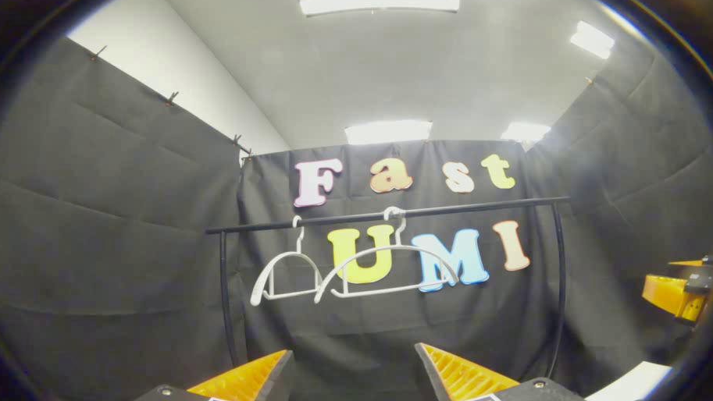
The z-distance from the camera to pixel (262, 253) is 46.7 in.
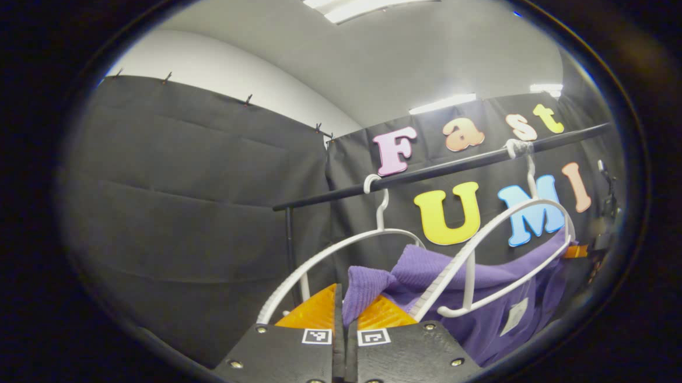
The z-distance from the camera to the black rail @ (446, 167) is 9.0 in.
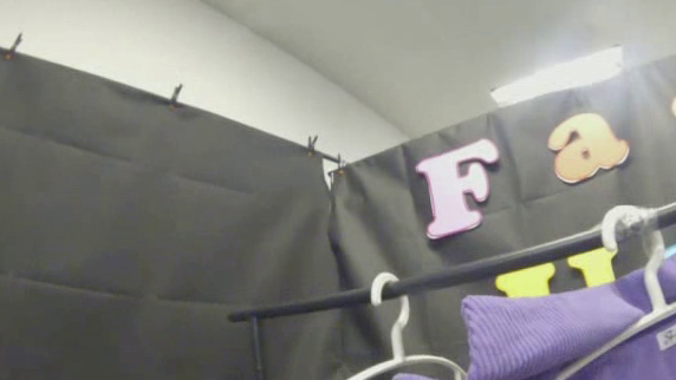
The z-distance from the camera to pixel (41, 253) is 26.2 in.
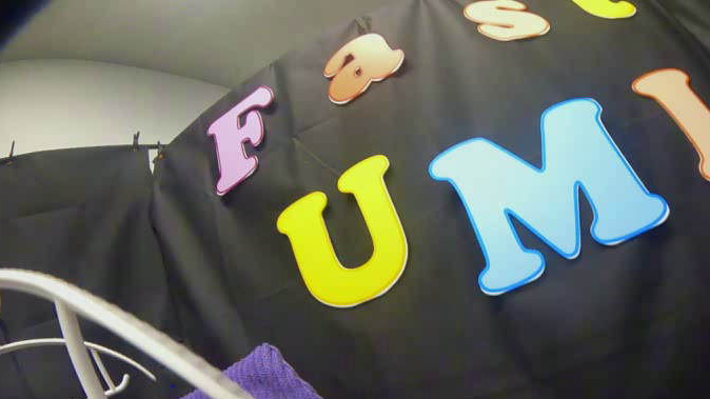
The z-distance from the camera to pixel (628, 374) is 11.7 in.
